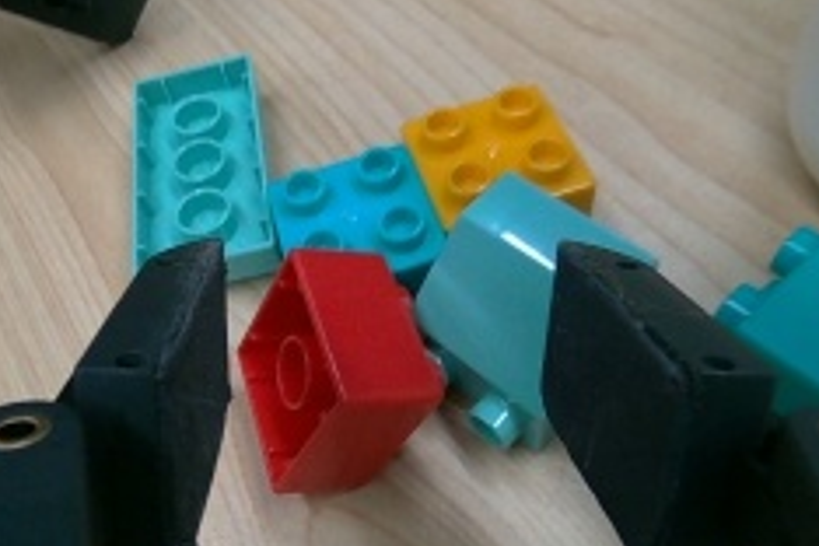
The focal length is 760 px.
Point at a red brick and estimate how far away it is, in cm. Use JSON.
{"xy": [330, 365], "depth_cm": 11.7}
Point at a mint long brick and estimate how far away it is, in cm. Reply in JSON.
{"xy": [201, 180], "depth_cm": 17.8}
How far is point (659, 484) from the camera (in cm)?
7.5
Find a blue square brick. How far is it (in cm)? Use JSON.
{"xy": [358, 208], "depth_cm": 15.5}
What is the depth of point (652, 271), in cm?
9.2
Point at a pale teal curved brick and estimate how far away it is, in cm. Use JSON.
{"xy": [488, 285], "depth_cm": 13.1}
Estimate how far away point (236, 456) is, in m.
0.151
